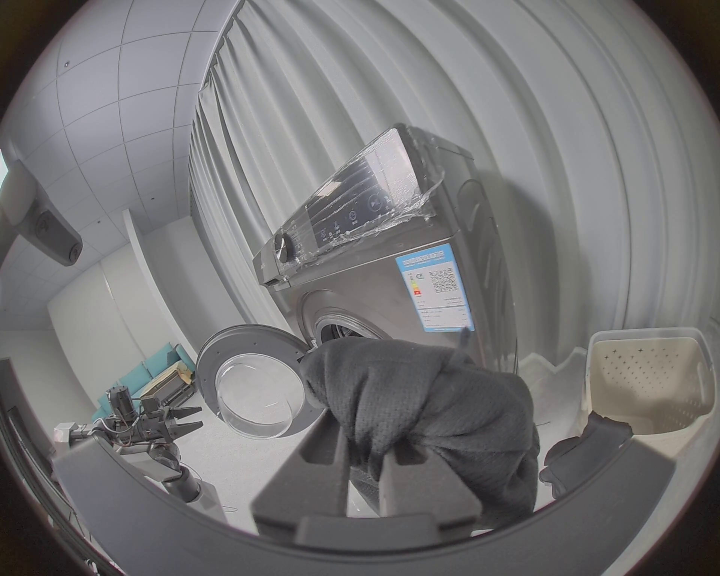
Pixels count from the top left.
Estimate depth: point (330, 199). approx. 10 in
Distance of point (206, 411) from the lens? approx. 56 in
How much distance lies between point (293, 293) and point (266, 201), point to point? approx. 42 in
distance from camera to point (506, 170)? approx. 18 in
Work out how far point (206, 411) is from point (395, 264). approx. 93 in
